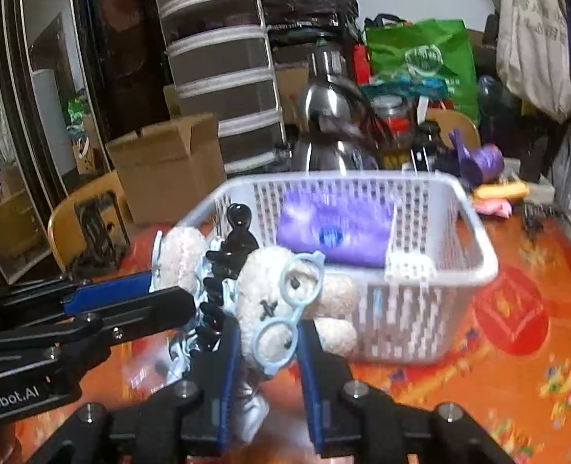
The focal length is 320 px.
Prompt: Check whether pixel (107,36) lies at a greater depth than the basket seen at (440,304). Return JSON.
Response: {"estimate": true}

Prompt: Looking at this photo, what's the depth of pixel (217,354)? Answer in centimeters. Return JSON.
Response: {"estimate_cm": 9.3}

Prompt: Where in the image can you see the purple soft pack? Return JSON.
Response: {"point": [336, 228]}

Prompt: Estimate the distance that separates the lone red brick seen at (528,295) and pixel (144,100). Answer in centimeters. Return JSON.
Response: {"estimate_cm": null}

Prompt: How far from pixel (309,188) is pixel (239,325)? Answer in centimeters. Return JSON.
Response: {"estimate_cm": 32.1}

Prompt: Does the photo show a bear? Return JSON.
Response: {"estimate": true}

